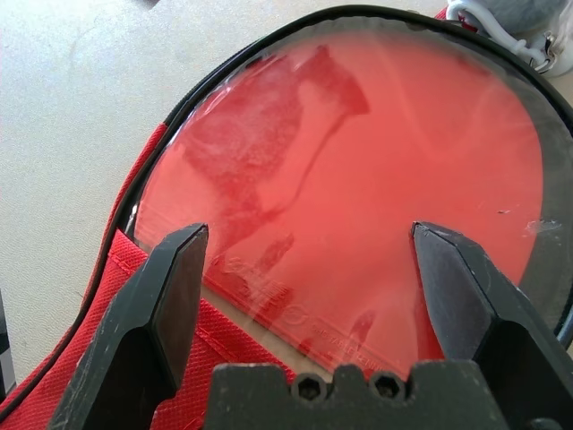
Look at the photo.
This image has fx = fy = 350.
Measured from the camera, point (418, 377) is 60 millimetres away.
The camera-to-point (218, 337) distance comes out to 120 millimetres.
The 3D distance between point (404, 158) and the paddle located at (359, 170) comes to 19 millimetres.
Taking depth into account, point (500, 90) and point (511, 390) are 127 millimetres apart.
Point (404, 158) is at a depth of 144 millimetres.
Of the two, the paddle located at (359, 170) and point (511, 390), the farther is the paddle located at (359, 170).
